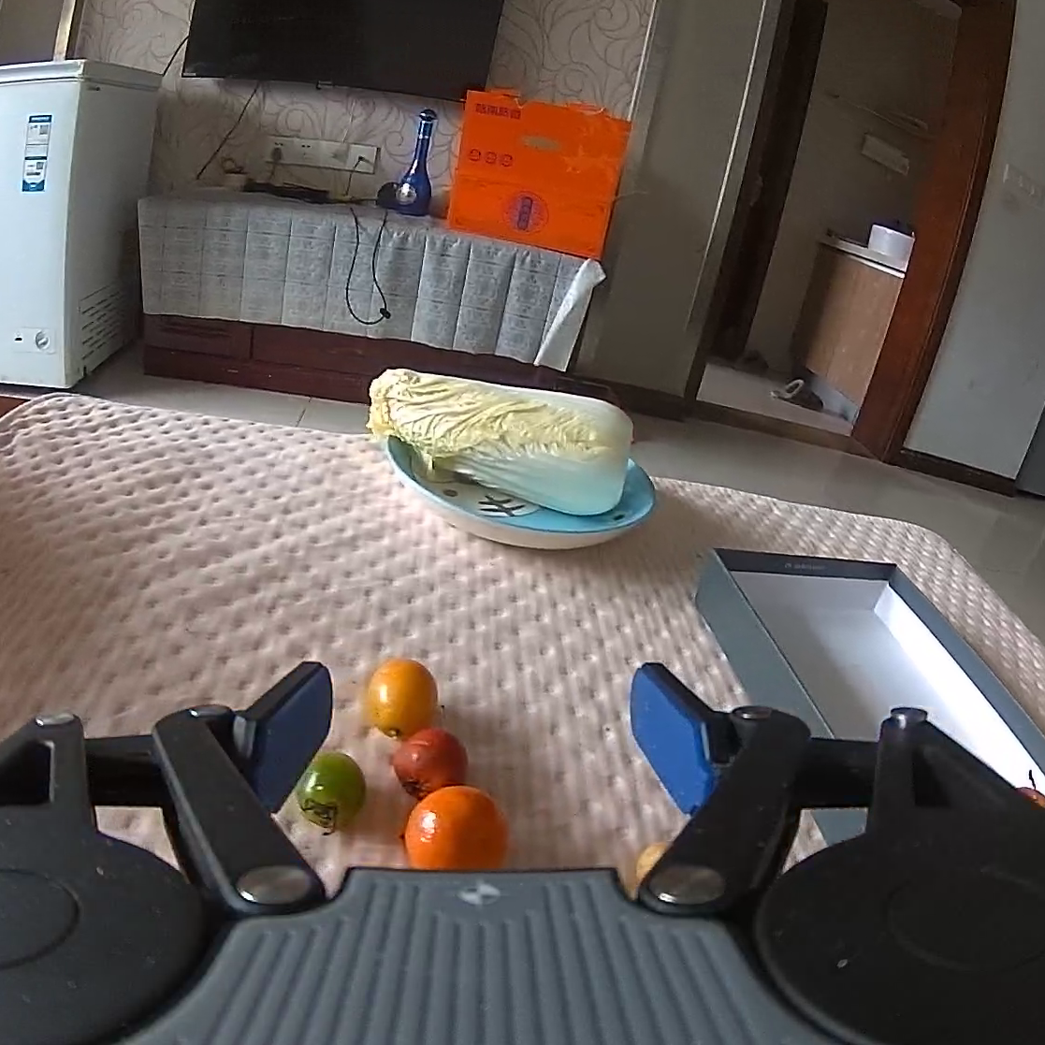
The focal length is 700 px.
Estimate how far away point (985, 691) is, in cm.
35.5
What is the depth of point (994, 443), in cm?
246.1
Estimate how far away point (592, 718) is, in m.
0.34
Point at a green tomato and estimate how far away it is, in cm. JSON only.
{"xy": [331, 791], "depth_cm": 24.7}
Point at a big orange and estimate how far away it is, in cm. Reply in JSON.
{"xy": [456, 828], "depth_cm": 23.0}
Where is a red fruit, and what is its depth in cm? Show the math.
Location: (429, 761)
Endpoints: (395, 773), (465, 748)
Span in pixels = √((465 − 395)² + (773 − 748)²) = 74 px
Real span ≈ 3.0 cm
Distance from the camera = focal length × real span ÷ span in pixels = 700 × 3.0 ÷ 74 = 28.4 cm
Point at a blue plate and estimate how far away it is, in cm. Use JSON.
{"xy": [523, 529], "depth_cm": 44.1}
